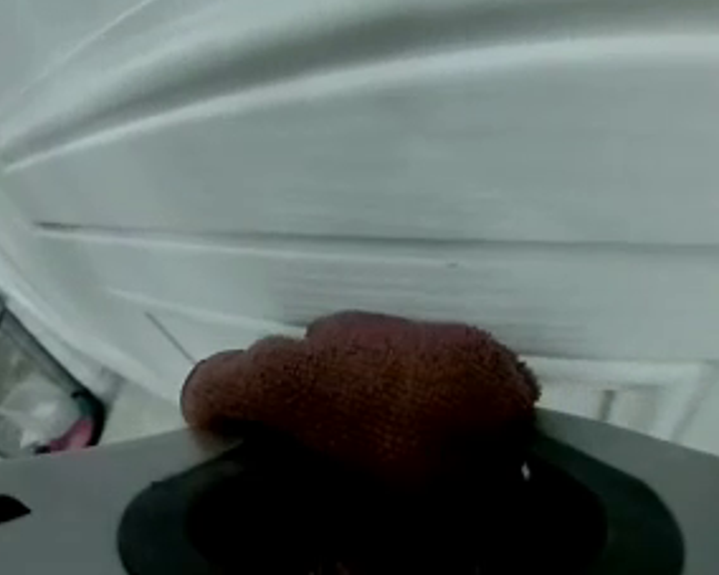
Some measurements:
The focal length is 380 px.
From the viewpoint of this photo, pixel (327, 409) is 3.6 inches away.
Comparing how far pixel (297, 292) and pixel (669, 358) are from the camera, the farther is pixel (297, 292).
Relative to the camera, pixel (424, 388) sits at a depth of 3.5 inches.
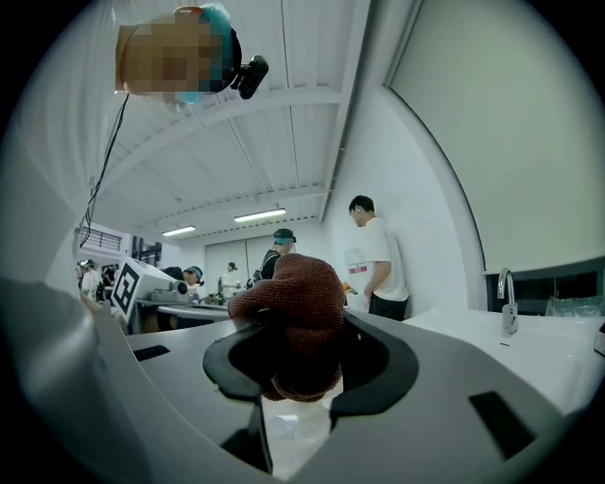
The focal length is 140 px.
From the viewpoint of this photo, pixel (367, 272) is 55.5 inches away.
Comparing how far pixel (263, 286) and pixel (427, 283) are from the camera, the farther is pixel (427, 283).
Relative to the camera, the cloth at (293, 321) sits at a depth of 3.3 inches.
